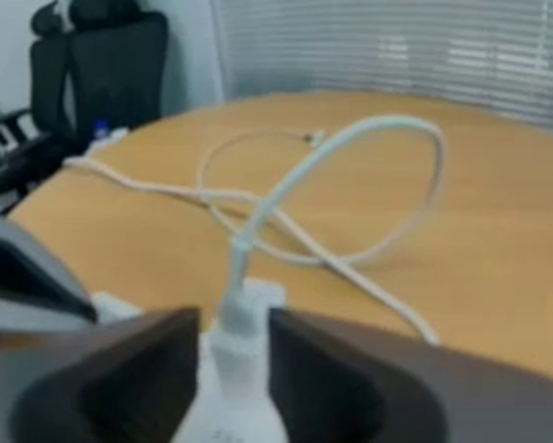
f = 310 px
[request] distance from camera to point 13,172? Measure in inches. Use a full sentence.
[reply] From the lens, point 13,172 is about 40.1 in away.
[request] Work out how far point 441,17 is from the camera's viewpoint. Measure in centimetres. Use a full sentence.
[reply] The camera sees point 441,17 at a depth of 57.2 cm.
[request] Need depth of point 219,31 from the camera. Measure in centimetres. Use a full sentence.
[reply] Point 219,31 has a depth from the camera of 87.0 cm.
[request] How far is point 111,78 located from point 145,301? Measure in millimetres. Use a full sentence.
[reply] Point 111,78 and point 145,301 are 1081 mm apart.
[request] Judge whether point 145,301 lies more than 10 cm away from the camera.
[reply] Yes.
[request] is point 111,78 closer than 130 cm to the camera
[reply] Yes.
